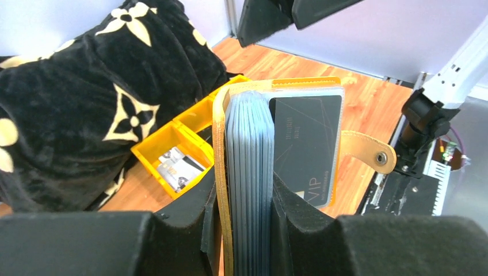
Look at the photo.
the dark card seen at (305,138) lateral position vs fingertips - 3.7 cm to the right
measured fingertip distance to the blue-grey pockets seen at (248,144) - 6.5 cm
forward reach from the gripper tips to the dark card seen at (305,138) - 2.2 cm
